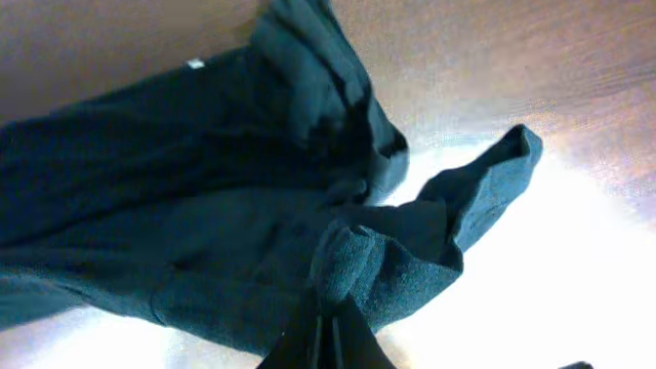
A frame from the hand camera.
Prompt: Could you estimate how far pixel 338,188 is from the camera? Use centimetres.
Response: From the lens, pixel 338,188 is about 33.5 cm away.

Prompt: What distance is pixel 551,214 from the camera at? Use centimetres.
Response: Looking through the camera, pixel 551,214 is about 37.7 cm away.

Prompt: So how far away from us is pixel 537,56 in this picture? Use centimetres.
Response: The estimated depth of pixel 537,56 from the camera is 34.5 cm.

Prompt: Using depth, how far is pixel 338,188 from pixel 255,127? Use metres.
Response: Measured point to point, pixel 338,188 and pixel 255,127 are 0.103 m apart.

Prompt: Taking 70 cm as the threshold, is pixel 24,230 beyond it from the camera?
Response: No.

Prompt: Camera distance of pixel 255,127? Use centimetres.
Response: In this image, the depth of pixel 255,127 is roughly 33.3 cm.

